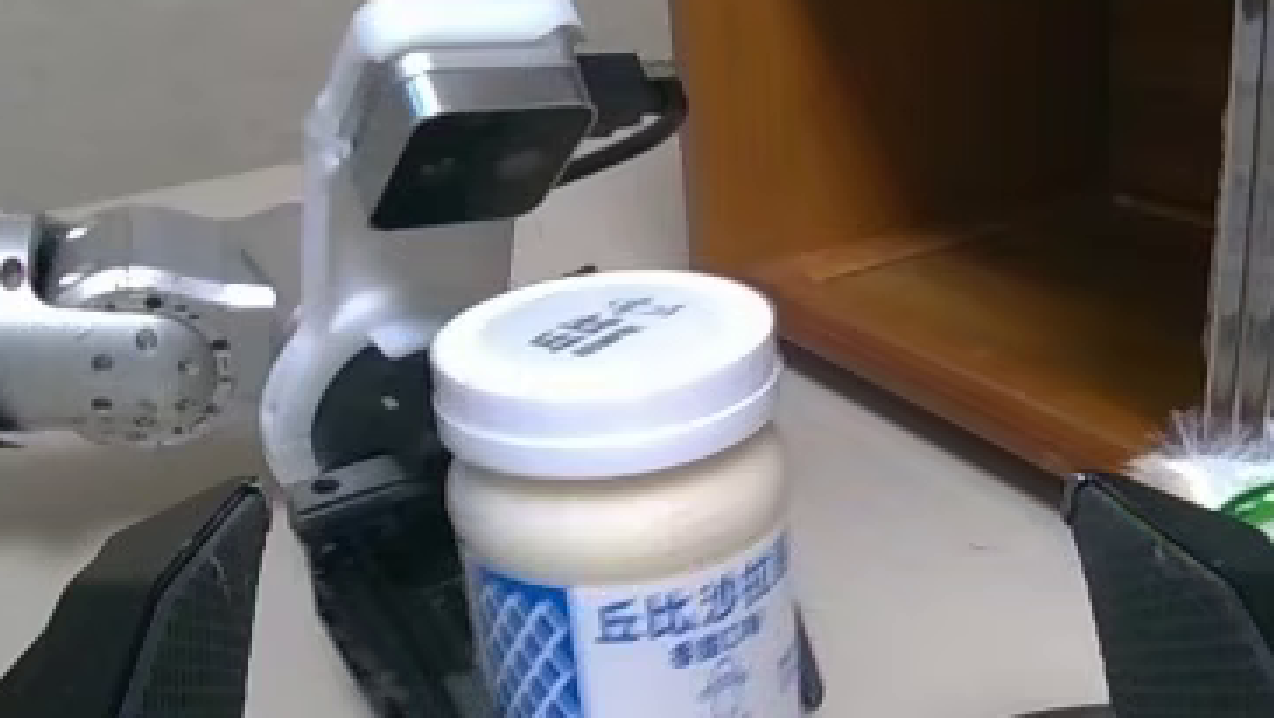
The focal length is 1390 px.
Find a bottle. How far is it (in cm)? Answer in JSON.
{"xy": [603, 401], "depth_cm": 21.0}
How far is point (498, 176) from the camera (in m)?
0.27
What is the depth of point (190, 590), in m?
0.09
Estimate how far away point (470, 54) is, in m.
0.25
